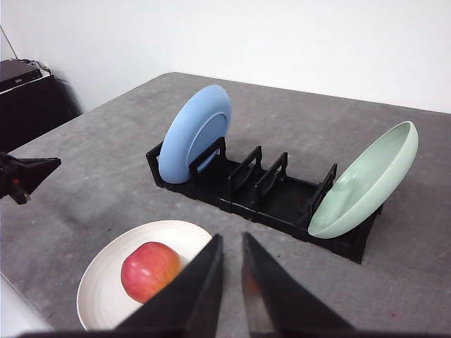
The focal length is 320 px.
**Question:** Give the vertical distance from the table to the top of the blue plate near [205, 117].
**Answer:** Its top is 7.2 inches up.

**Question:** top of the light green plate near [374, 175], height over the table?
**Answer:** It reaches 6.8 inches.

